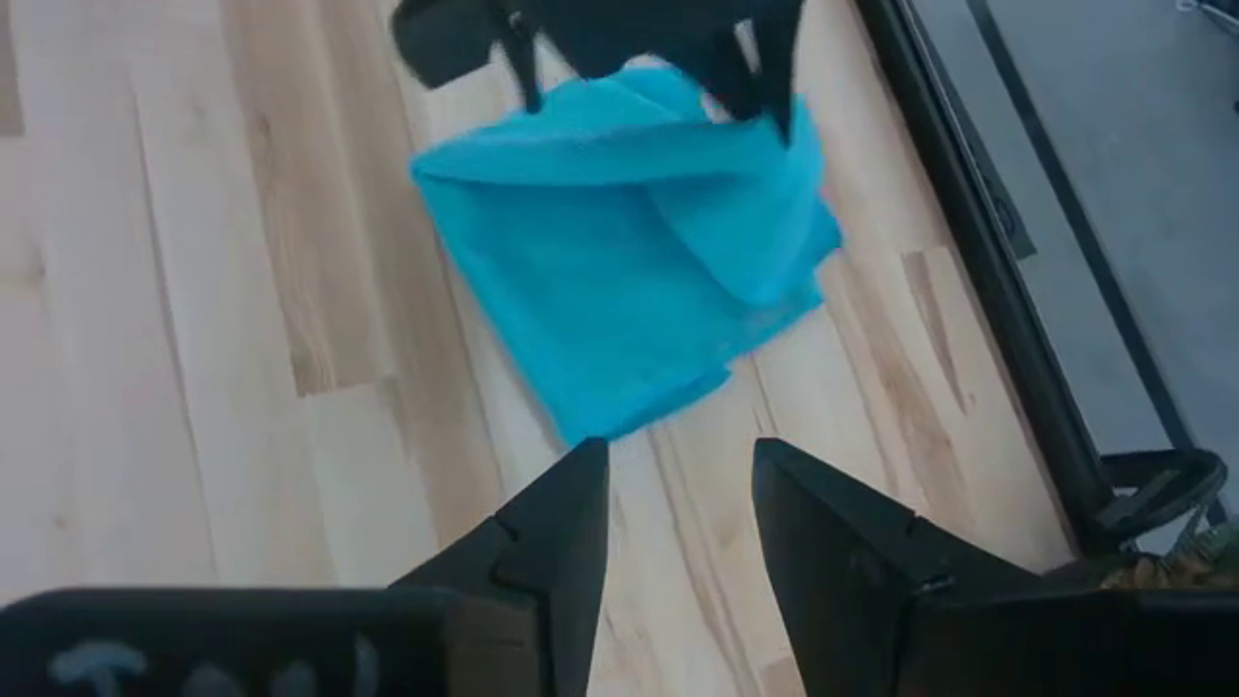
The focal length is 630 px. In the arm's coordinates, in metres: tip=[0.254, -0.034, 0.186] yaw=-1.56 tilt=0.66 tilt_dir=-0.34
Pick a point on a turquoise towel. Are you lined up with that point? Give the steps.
Turquoise towel: pixel (639, 229)
Where the gripper would land, going straight down: (530, 494)
Offset right in the image ≈ 0.055 m
Offset up in the image ≈ 0.145 m
Image right, in the arm's axes = (cos(yaw), sin(yaw)) = (cos(-1.56), sin(-1.56)) = (0.011, -1.000)
Image up, in the arm's axes = (-sin(yaw), cos(yaw)) = (1.000, 0.011)
Move = offset right × image right + offset up × image up = 0.055 × (0.011, -1.000) + 0.145 × (1.000, 0.011) = (0.146, -0.053) m
Target = tip + move = (0.254, -0.034) + (0.146, -0.053) = (0.400, -0.087) m
Distance to move = √(0.146² + (-0.053)²) = 0.155 m
Lined up (within 0.02 m)? 0.155 ≥ 0.02, so no
